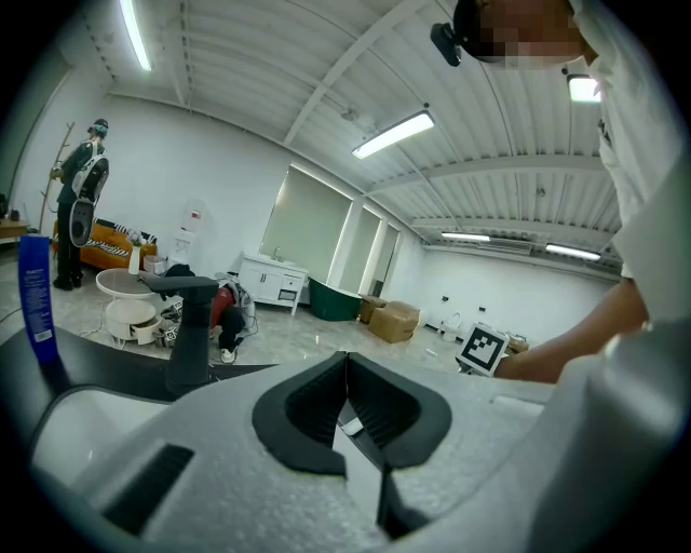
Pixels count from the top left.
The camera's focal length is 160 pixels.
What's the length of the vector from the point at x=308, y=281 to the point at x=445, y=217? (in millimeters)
Estimated: 3521 mm.
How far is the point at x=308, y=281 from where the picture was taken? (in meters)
It's 3.025 m away.
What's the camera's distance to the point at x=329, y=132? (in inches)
80.0 in from the camera.
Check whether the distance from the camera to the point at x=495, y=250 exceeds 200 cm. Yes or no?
Yes
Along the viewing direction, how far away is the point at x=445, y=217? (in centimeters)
352.1 cm or so.
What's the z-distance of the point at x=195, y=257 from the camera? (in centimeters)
The point at x=195, y=257 sits about 202.3 cm away.
